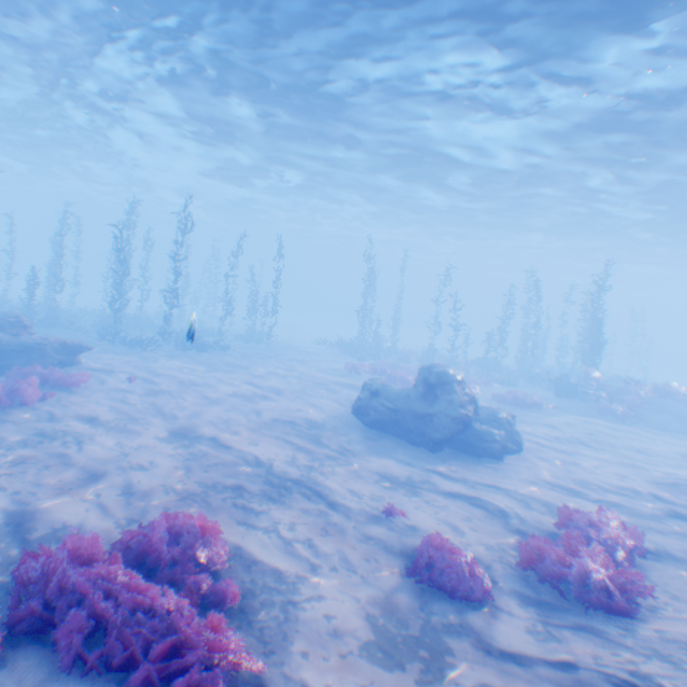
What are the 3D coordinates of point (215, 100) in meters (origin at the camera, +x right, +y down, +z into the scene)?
(-6.35, -12.03, 21.77)

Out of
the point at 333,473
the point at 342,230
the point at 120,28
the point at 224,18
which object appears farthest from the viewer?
the point at 342,230

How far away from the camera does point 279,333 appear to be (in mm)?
41656

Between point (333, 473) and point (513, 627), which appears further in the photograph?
point (333, 473)

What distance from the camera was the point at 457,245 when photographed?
6056 centimetres

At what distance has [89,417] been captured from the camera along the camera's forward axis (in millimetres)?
11801

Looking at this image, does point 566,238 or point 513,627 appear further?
point 566,238

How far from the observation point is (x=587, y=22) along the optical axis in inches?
516

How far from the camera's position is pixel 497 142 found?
23154 mm

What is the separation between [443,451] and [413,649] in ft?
27.9

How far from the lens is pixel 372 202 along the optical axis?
41088mm

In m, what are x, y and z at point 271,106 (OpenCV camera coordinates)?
(-3.53, -11.60, 21.74)

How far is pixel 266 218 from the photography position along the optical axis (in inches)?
2334

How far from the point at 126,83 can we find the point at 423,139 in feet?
49.4

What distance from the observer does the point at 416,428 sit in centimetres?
1464

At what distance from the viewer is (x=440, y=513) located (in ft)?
32.5

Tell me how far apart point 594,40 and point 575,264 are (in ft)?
180

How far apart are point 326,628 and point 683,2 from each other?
1620 centimetres

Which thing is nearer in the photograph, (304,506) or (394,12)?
(304,506)

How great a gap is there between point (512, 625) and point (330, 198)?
3874 cm

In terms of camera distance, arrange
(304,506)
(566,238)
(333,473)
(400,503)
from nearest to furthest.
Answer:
(304,506) < (400,503) < (333,473) < (566,238)

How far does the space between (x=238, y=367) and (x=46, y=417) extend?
11067 millimetres

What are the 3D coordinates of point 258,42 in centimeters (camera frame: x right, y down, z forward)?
(-309, -1095, 1584)
